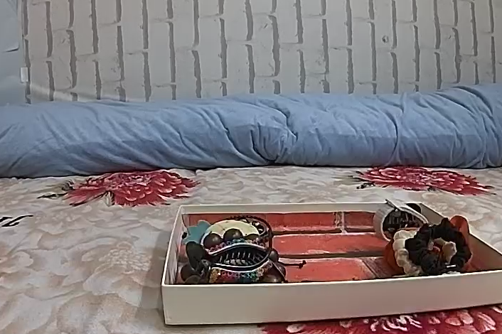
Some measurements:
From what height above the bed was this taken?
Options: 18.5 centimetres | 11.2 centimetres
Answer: 18.5 centimetres
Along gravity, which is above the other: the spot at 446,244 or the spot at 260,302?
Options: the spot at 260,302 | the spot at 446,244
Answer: the spot at 446,244
